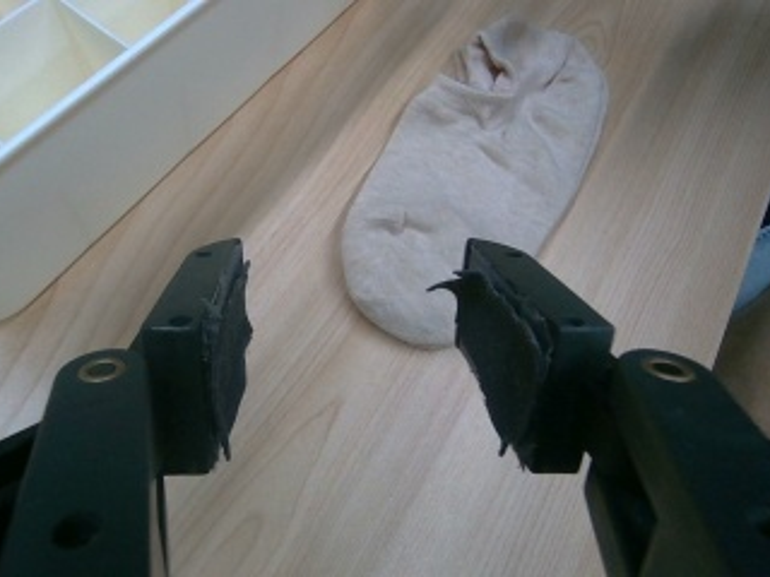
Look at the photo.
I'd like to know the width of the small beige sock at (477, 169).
around 3.3 inches

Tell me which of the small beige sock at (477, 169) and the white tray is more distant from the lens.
the small beige sock

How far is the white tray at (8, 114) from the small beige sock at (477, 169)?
around 8.0 inches

